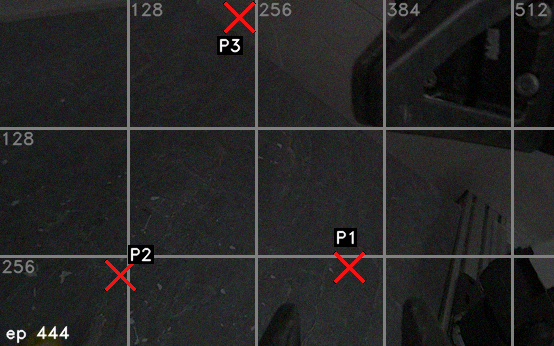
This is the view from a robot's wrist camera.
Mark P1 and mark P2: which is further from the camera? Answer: mark P1
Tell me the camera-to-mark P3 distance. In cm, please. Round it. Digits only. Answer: 85
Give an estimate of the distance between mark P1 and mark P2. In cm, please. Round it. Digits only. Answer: 26
